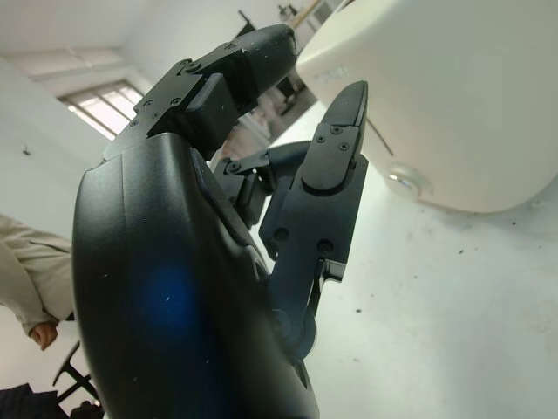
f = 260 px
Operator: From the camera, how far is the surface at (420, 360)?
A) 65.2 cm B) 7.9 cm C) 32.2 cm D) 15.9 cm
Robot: D
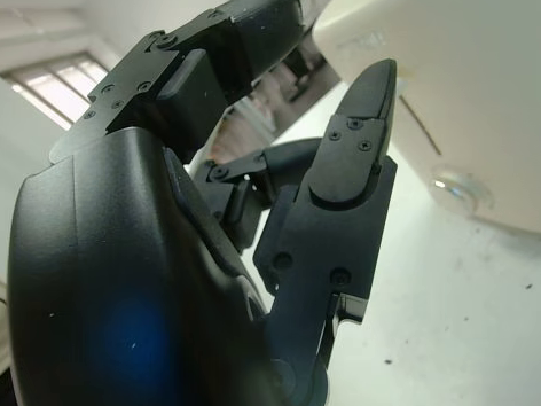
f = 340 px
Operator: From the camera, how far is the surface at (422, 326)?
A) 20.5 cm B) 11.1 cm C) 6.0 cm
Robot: A
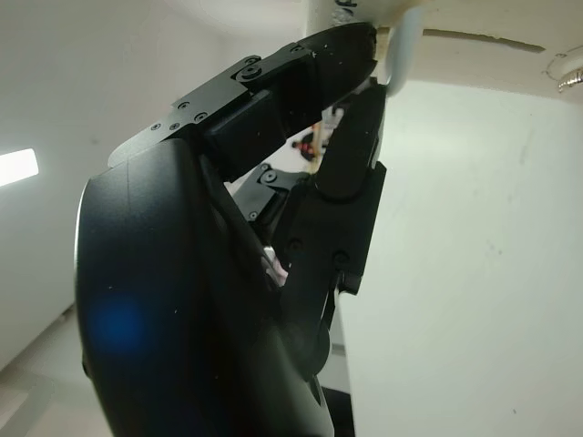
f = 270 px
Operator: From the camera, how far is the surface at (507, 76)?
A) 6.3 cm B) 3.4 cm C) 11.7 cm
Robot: C
